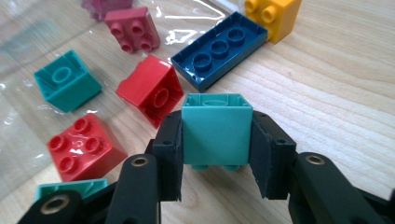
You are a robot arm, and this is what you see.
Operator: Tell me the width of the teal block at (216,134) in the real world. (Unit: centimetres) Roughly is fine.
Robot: About 3 cm
